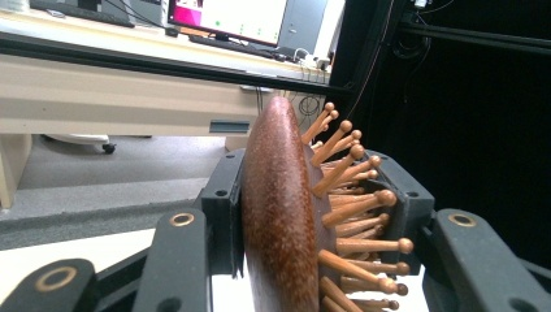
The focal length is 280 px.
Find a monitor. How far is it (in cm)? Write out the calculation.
Location: (243, 20)
Edges: (172, 23), (281, 23)
Size in pixels = 281 - 172 = 109 px
True size ≈ 59.4 cm
Depth = focal length · true size / size in pixels = 280 · 59.4 / 109 = 152.6 cm
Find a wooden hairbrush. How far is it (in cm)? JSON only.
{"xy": [290, 191], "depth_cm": 7.3}
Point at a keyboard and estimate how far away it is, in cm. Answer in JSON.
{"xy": [109, 17], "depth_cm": 123.7}
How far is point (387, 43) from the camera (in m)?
1.214
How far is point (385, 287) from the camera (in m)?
0.070
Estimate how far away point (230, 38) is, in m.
1.552
